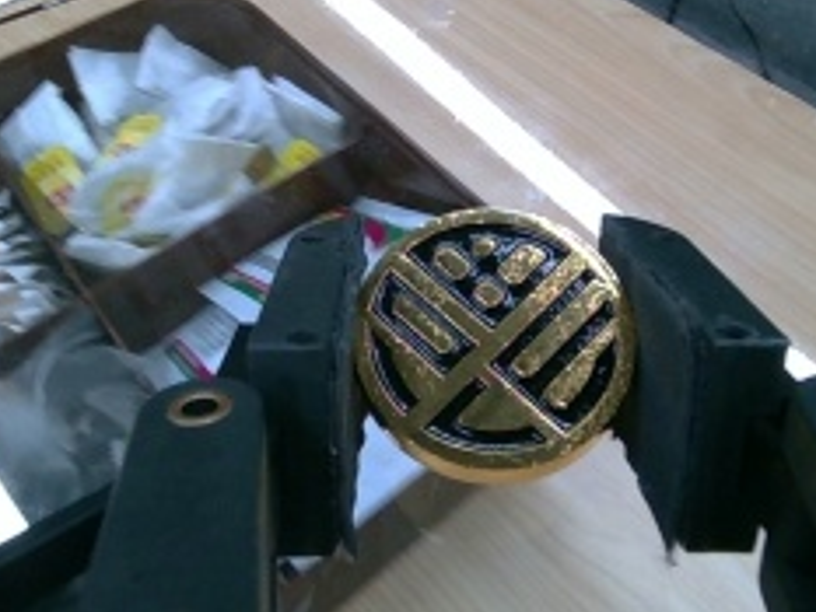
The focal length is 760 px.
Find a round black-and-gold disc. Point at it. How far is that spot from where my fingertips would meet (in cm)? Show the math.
Where the fingertips would meet: at (475, 278), depth ≈ 11.2 cm
Round black-and-gold disc: at (495, 326), depth ≈ 9.0 cm
Forward = object depth - fingertip depth = 9.0 - 11.2 = -2.2 cm
Right of the fingertips ≈ 0.1 cm
Down from the fingertips ≈ 0.4 cm
Straight-line distance = sqrt(forward^2 + right^2 + down^2) = sqrt((-2.2)^2 + 0.1^2 + 0.4^2) = 2.2 cm
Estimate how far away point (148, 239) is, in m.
0.280
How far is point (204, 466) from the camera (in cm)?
6.1
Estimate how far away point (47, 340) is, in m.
0.249
